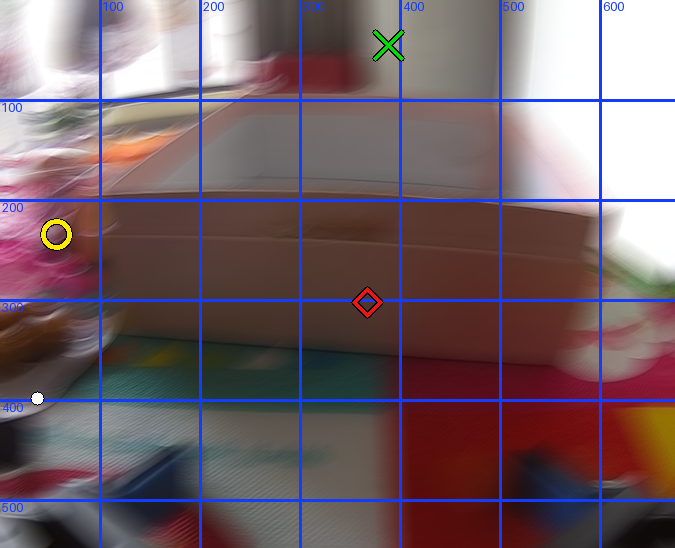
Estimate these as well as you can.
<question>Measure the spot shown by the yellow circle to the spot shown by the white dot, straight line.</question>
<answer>About 139 mm.</answer>
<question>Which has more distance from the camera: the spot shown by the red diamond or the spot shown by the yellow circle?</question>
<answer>The spot shown by the yellow circle.</answer>
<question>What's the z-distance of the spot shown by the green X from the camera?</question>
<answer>About 911 mm.</answer>
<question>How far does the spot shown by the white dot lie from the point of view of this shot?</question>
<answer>About 170 mm.</answer>
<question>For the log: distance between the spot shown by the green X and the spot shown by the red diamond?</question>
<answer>About 875 mm.</answer>
